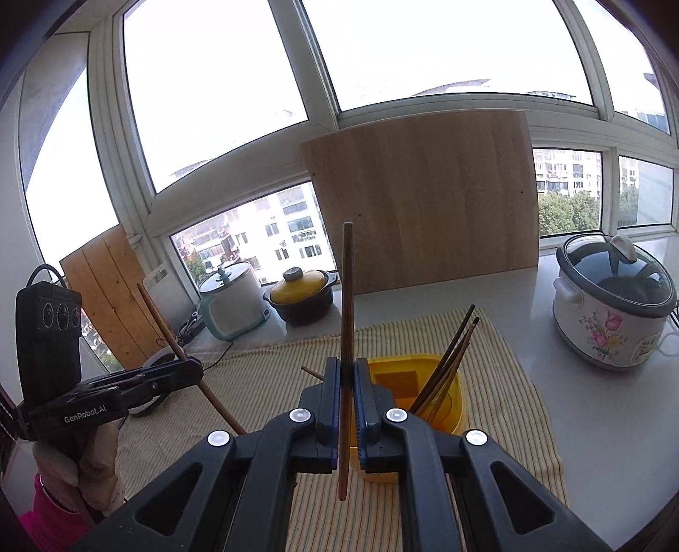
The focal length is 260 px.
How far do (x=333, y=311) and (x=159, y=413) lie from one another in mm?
515

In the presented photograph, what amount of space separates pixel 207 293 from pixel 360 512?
0.587 m

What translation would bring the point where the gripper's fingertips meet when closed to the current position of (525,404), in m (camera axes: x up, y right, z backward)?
(-0.127, 0.273, -0.162)

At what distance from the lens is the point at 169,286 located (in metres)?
0.786

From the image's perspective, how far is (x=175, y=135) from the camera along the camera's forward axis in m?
0.575

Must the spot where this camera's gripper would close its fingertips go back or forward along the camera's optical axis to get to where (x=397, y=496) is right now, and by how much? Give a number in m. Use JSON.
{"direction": "forward", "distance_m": 0.119}

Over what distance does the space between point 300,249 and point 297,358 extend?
1.186 feet

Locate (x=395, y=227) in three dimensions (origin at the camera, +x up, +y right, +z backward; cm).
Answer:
(15.8, 12.6, -59.1)

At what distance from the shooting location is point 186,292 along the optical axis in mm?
864

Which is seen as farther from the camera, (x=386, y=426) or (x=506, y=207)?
(x=506, y=207)

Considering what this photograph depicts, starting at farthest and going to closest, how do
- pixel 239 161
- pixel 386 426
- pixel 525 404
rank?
pixel 239 161
pixel 525 404
pixel 386 426

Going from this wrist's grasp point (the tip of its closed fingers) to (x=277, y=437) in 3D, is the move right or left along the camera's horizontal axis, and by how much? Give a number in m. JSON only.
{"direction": "left", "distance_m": 0.020}

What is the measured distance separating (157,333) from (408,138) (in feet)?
3.023

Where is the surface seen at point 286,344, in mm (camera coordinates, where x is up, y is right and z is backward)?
(-112, -125, -574)

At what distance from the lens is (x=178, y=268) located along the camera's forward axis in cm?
82.5

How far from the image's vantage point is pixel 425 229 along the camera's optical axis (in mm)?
579

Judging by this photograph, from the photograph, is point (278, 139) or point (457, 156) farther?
point (278, 139)

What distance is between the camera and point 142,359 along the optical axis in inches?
24.74

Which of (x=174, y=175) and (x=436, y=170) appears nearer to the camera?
(x=436, y=170)

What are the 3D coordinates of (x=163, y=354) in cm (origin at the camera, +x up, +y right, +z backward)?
(-17.7, -52.9, -62.8)

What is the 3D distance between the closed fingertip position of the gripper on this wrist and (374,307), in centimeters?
49.9

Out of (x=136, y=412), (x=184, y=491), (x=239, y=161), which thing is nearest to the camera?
(x=184, y=491)

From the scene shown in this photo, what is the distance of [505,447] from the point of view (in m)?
0.250

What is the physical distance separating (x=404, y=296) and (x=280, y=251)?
402mm

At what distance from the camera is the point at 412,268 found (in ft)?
2.083

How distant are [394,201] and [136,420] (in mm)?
835

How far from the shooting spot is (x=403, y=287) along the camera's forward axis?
66.2cm
